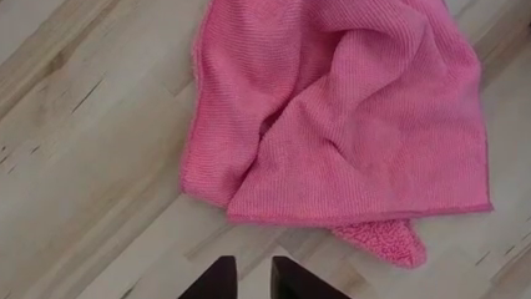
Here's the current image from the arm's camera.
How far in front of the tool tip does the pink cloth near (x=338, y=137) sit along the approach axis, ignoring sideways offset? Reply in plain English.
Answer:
14.9 cm from the fingertips.
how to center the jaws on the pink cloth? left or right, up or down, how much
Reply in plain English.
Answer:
Correction is 6.1 cm to the right and 1.3 cm up.
